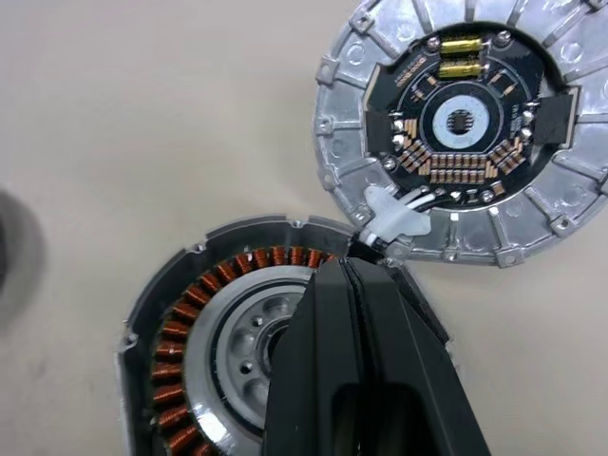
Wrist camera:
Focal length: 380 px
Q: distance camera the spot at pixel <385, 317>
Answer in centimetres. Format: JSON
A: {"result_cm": 6.7}
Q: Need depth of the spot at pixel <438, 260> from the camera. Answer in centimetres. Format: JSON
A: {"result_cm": 12.2}
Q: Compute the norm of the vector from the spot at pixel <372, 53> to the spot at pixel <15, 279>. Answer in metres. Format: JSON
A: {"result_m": 0.143}
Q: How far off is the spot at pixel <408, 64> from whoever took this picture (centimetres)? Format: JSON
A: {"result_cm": 11.3}
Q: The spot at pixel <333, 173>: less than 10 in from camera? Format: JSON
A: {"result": true}
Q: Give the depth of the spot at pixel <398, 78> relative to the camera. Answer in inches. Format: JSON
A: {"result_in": 4.5}
